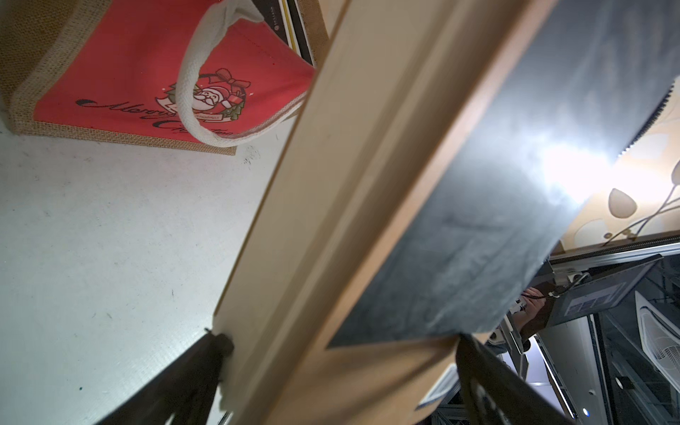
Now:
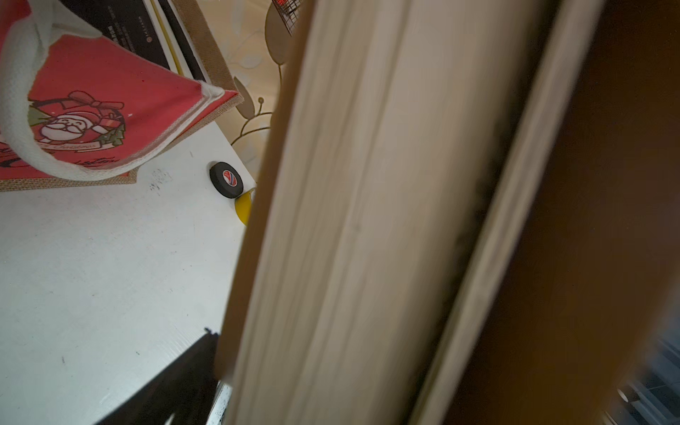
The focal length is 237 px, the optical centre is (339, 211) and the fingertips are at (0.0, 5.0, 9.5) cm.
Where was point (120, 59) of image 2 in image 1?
[266, 42]
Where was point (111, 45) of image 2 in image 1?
[266, 29]
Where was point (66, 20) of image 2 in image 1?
[245, 6]
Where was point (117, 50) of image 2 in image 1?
[269, 34]
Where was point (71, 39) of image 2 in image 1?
[243, 23]
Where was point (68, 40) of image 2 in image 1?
[241, 23]
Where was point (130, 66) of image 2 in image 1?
[270, 50]
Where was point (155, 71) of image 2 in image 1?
[288, 55]
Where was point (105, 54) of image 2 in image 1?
[258, 37]
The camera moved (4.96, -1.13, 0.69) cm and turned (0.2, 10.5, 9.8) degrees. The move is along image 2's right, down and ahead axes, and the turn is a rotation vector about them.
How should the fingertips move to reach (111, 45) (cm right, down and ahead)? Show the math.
Match in image 1: (266, 29)
Lens distortion: small
Without the rotation = (266, 29) rotated by (-0.2, -10.5, -9.8) degrees = (182, 34)
Parallax in x = 182 - 111 = 71 px
Pixels from centre = 182 - 339 = -157 px
Depth = (focal length × move right - pixels from centre × move ahead) / parallax = (237 × 4.96 - (-157) × 0.69) / 71 = (1175.52 - (-108.33)) / 71 = 1283.85 / 71 = 18.1 cm
Right of the camera ≈ -17.5 cm
Down from the camera ≈ -11.9 cm
From the fingertips = (right, down, depth) - fingertips = (-17.5, -11.9, 18.1) - (0.0, 5.0, 9.5) = (-17.5, -16.9, 8.6) cm
Between the fingers? no
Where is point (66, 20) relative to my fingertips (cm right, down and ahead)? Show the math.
Match in image 1: (245, 6)
Lens distortion: small
Without the rotation = (245, 6) rotated by (-0.2, -10.5, -9.8) degrees = (152, 9)
Parallax in x = 152 - 66 = 86 px
Pixels from centre = 152 - 339 = -187 px
Depth = (focal length × move right - pixels from centre × move ahead) / parallax = (237 × 4.96 - (-187) × 0.69) / 86 = (1175.52 - (-129.03)) / 86 = 1304.55 / 86 = 15.2 cm
Right of the camera ≈ -17.5 cm
Down from the camera ≈ -11.5 cm
From the fingertips = (right, down, depth) - fingertips = (-17.5, -11.5, 15.2) - (0.0, 5.0, 9.5) = (-17.5, -16.5, 5.7) cm
Between the fingers? no
